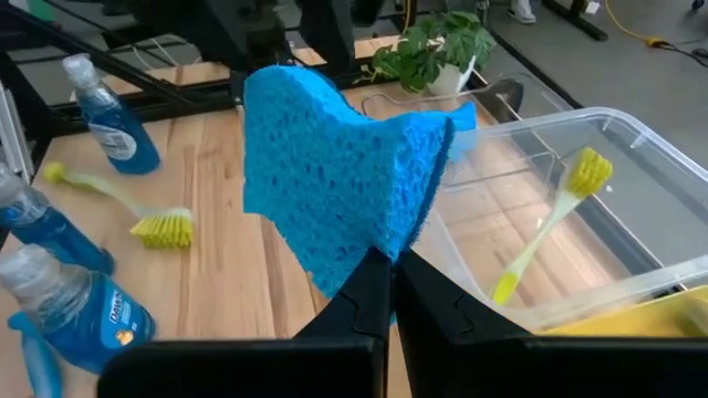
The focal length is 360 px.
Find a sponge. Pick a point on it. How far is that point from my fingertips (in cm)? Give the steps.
Where the fingertips would meet: at (396, 260), depth ≈ 10.9 cm
Sponge: at (337, 182), depth ≈ 10.9 cm
Forward = object depth − fingertip depth = 10.9 − 10.9 = 0.0 cm
Right of the fingertips ≈ -1.8 cm
Down from the fingertips ≈ -2.3 cm
Straight-line distance = √(forward² + right² + down²) = √(0.0² + (-1.8)² + (-2.3)²) = 2.9 cm
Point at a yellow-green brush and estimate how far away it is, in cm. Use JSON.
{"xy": [548, 228], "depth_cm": 38.1}
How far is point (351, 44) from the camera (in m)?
0.17
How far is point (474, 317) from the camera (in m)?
0.06
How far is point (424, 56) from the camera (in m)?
0.60
